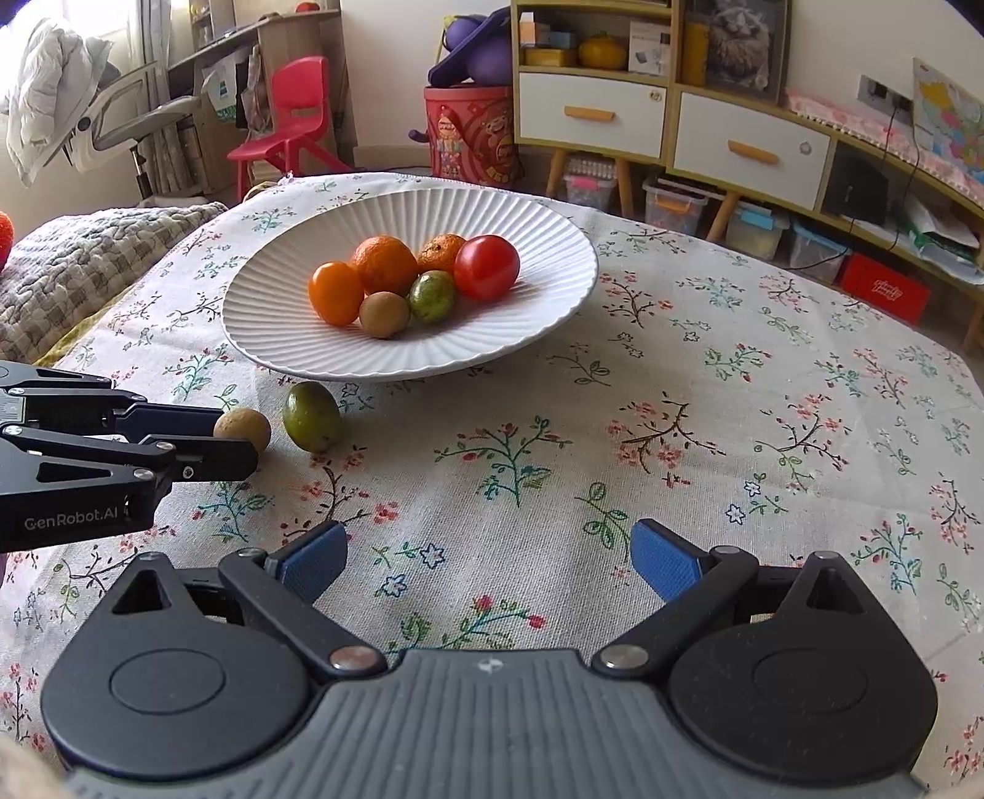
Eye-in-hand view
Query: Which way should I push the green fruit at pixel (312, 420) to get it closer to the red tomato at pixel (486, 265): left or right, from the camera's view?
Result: right
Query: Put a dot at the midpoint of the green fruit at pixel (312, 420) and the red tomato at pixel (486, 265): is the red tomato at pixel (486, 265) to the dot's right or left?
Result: right
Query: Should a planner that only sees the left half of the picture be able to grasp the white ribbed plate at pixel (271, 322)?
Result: yes
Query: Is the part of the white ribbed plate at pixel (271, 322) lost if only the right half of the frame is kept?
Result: yes
